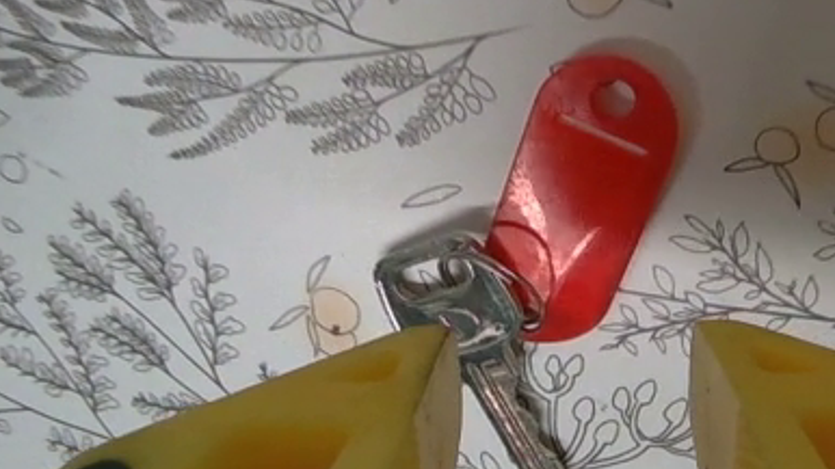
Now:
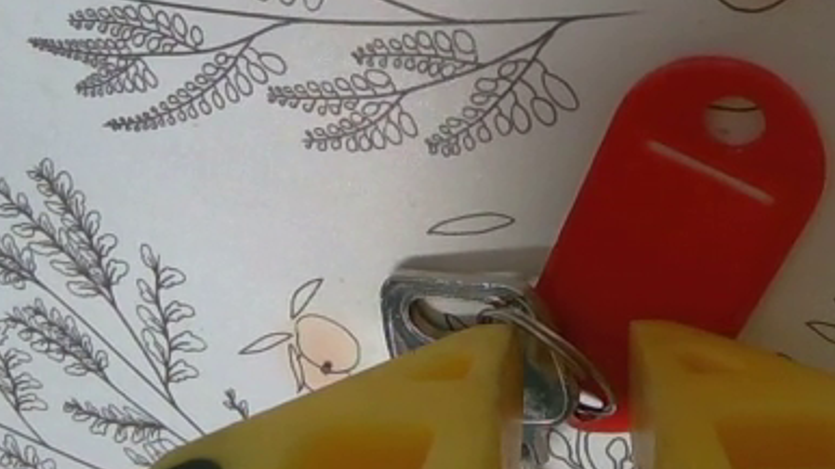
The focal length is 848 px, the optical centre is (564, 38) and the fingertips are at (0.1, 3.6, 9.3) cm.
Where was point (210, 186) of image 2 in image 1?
[246, 194]
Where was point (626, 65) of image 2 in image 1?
[522, 64]
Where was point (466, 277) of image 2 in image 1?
[432, 240]
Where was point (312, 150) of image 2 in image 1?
[318, 154]
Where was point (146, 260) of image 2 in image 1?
[198, 261]
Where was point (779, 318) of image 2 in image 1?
[652, 238]
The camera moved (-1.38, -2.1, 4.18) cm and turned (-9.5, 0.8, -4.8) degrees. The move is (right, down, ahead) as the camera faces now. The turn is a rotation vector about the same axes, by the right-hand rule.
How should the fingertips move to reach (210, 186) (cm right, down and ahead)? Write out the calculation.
In image 1: (246, 194)
Lens distortion: small
Corrected for the turn = (246, 194) rotated by (9.5, -0.8, 4.8) degrees = (231, 25)
Shift in y = 25 - 186 = -161 px
Pixels from centre = 25 - 38 = -13 px
Depth = (focal length * move down - pixels from centre * move ahead) / shift = (848 * (-2.1) - (-13) * 4.18) / (-161) = (-1780.8 - (-54.34)) / (-161) = -1726.46 / (-161) = 10.7 cm
Right of the camera = (x - centre x) * depth / focal length = (210 - 564) * 10.7 / 848 = -4.5 cm
Down from the camera = (y - centre y) * depth / focal length = (186 - 38) * 10.7 / 848 = 1.9 cm
Offset = (right, down, depth) - fingertips = (-4.5, 1.9, 10.7) - (0.1, 3.6, 9.3) = (-4.6, -1.7, 1.4) cm
Between the fingers? no
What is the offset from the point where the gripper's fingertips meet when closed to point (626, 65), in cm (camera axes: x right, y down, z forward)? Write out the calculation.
In image 1: (522, 64)
Lens distortion: small
Corrected for the turn = (522, 64) rotated by (9.5, -0.8, 4.8) degrees = (514, -81)
Shift in y = -81 - 65 = -146 px
Pixels from centre = -81 - 38 = -119 px
Depth = (focal length * move down - pixels from centre * move ahead) / shift = (848 * (-2.1) - (-119) * 4.18) / (-146) = (-1780.8 - (-497.42)) / (-146) = -1283.38 / (-146) = 8.8 cm
Right of the camera = (x - centre x) * depth / focal length = (626 - 564) * 8.8 / 848 = 0.6 cm
Down from the camera = (y - centre y) * depth / focal length = (65 - 38) * 8.8 / 848 = 0.3 cm
Offset = (right, down, depth) - fingertips = (0.6, 0.3, 8.8) - (0.1, 3.6, 9.3) = (0.5, -3.3, -0.5) cm
Between the fingers? no
